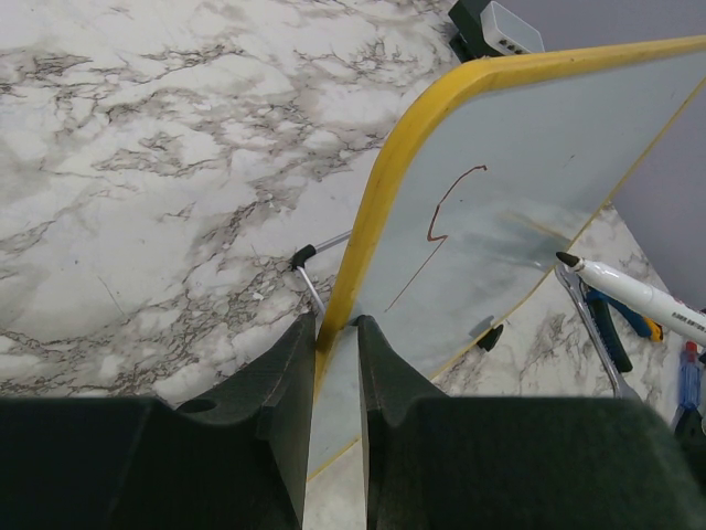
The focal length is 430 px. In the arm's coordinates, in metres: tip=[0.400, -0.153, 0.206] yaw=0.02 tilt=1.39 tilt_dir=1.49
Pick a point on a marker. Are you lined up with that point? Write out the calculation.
Marker: pixel (641, 297)
Spot straight below the gripper: (337, 325)
Offset right in the image ≈ 0.076 m
Offset up in the image ≈ 0.002 m
Image right, in the arm's axes = (cos(yaw), sin(yaw)) = (cos(0.02), sin(0.02)) = (1.000, 0.020)
Image up, in the arm's axes = (-sin(yaw), cos(yaw)) = (-0.020, 1.000)
Move = offset right × image right + offset up × image up = 0.076 × (1.000, 0.020) + 0.002 × (-0.020, 1.000) = (0.076, 0.004) m
Target = tip + move = (0.400, -0.153) + (0.076, 0.004) = (0.476, -0.149) m
Distance to move = √(0.076² + 0.004²) = 0.076 m
Lined up (within 0.02 m)? 0.076 ≥ 0.02, so no
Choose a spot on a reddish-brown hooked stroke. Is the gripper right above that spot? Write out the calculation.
Reddish-brown hooked stroke: pixel (430, 236)
Spot straight below the gripper: (337, 325)
Offset right in the image ≈ 0.017 m
Offset up in the image ≈ 0.023 m
Image right, in the arm's axes = (cos(yaw), sin(yaw)) = (cos(0.02), sin(0.02)) = (1.000, 0.020)
Image up, in the arm's axes = (-sin(yaw), cos(yaw)) = (-0.020, 1.000)
Move = offset right × image right + offset up × image up = 0.017 × (1.000, 0.020) + 0.023 × (-0.020, 1.000) = (0.017, 0.023) m
Target = tip + move = (0.400, -0.153) + (0.017, 0.023) = (0.417, -0.130) m
Distance to move = √(0.017² + 0.023²) = 0.029 m
Lined up (within 0.02 m)? 0.029 ≥ 0.02, so no
